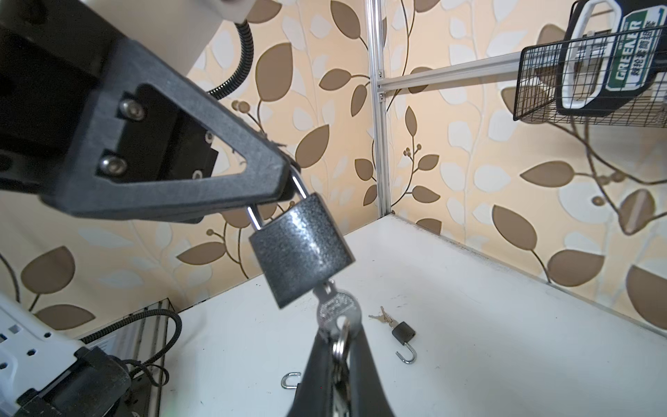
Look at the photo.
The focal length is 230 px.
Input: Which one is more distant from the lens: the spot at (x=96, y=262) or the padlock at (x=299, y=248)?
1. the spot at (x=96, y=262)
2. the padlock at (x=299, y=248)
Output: 1. the spot at (x=96, y=262)
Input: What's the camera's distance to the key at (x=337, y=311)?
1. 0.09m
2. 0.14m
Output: 1. 0.09m
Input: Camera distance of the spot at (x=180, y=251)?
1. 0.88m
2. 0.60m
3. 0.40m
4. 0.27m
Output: 2. 0.60m
